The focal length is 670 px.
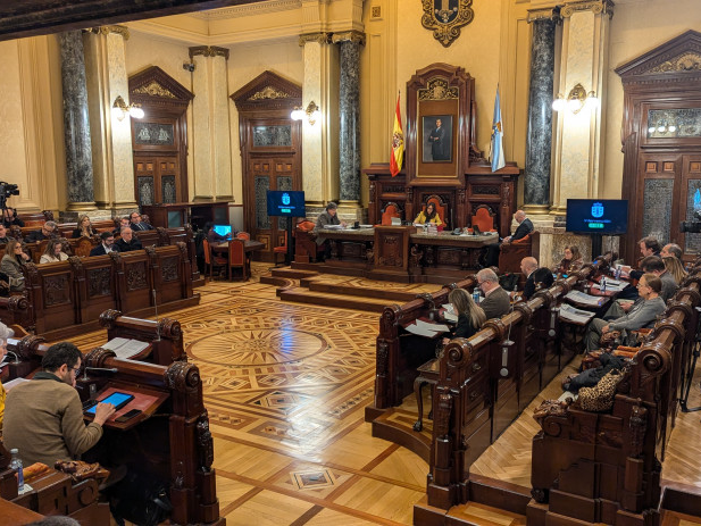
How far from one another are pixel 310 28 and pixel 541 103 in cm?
493

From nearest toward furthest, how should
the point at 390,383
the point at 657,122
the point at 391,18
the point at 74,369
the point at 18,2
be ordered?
the point at 18,2 → the point at 74,369 → the point at 390,383 → the point at 657,122 → the point at 391,18

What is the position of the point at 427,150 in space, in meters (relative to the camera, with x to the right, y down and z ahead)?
(1.50, -2.18, 12.98)

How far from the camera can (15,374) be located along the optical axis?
4.77 m

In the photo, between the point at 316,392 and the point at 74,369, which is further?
the point at 316,392

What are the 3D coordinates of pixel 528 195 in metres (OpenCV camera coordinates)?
(3.14, -1.18, 11.80)

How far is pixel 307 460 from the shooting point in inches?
201

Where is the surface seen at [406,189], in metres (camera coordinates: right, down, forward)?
(1.11, -1.47, 13.30)

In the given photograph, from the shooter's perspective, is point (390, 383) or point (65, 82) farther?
point (65, 82)

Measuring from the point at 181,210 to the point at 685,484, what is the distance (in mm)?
10934

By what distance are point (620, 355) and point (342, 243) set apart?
24.2 feet

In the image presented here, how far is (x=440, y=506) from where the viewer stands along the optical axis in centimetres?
433

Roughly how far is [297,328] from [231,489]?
444 cm

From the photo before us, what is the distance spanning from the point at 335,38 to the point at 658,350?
11.0 meters

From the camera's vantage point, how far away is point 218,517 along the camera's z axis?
4133 mm

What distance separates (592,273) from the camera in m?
8.32

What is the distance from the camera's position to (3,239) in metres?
9.37

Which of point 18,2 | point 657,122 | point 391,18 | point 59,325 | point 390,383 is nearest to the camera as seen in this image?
point 18,2

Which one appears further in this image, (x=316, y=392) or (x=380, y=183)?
(x=380, y=183)

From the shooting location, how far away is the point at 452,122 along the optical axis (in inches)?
499

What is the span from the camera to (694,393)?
6.16m

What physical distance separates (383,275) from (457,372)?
685 centimetres

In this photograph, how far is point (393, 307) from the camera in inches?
232
